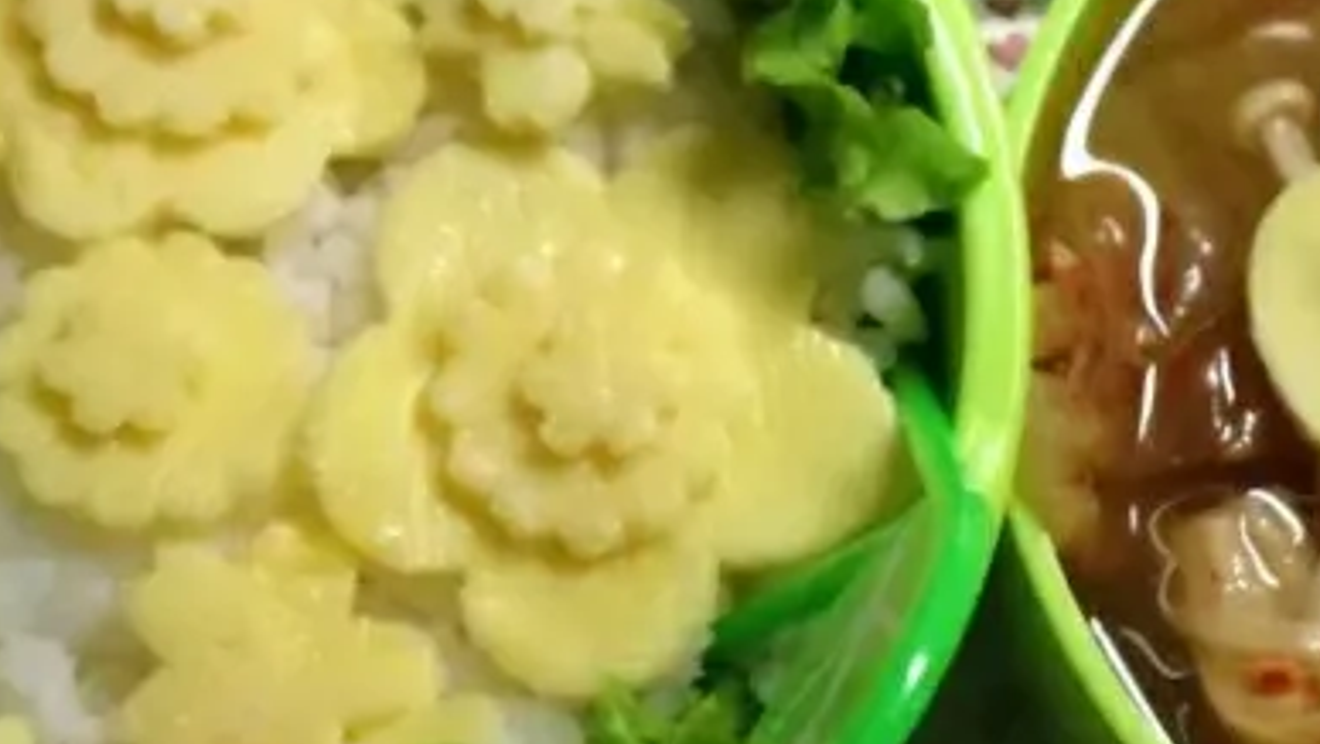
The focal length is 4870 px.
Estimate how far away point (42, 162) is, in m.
0.36
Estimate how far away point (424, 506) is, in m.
0.36
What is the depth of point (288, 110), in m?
0.37
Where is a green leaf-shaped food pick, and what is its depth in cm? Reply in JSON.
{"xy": [851, 660], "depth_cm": 33.2}
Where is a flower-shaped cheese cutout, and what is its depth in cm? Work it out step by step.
Position in the image: (595, 407)
Edge pixels: (349, 346), (895, 489)
Span in pixels = √((895 - 349)² + (489 - 346)²) = 564 px
Real span ≈ 4.2 cm
Depth = focal length × real span / span in pixels = 4870 × 4.2 / 564 = 36.3 cm
